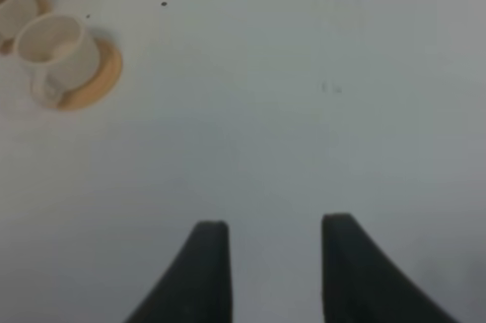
Please say if the coaster located at column 84, row 96 is on the left or right of the tool.
Answer: left
Compute the distance along the gripper's forward axis from the finger tips to the coaster located at column 84, row 96.
Answer: 13.4 inches
